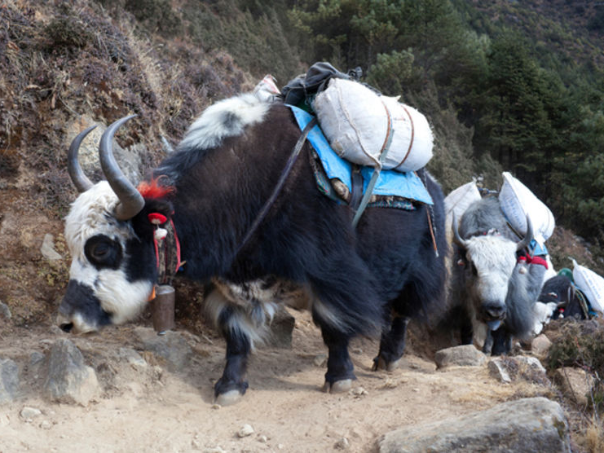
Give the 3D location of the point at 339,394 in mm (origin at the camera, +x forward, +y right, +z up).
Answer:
(3101, 207, -930)

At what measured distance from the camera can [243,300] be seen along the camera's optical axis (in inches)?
117

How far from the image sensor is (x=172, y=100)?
200 inches

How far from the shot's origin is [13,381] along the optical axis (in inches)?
104

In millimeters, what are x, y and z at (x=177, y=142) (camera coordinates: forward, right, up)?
(4808, -1064, 713)

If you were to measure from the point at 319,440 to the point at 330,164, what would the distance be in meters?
1.35

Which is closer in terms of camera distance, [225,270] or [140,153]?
[225,270]

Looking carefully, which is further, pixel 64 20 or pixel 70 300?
pixel 64 20

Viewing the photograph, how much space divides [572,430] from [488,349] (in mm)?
2402

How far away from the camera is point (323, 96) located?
3.18 metres

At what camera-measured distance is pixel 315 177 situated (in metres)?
2.90

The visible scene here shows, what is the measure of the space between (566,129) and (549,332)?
35.7ft

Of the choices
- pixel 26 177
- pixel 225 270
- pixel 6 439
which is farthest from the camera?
pixel 26 177

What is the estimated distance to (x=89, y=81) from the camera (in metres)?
4.21

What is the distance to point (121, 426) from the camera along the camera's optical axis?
8.32ft

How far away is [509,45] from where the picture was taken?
1526cm

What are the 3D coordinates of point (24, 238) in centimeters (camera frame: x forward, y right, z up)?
(363, -178, -8)

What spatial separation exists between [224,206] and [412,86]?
11.9 metres

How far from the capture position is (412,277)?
364cm

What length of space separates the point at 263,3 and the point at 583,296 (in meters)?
11.2

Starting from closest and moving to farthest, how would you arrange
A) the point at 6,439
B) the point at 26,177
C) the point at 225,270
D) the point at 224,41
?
the point at 6,439 → the point at 225,270 → the point at 26,177 → the point at 224,41

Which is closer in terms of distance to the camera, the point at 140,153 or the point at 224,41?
the point at 140,153

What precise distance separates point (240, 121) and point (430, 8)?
1268cm
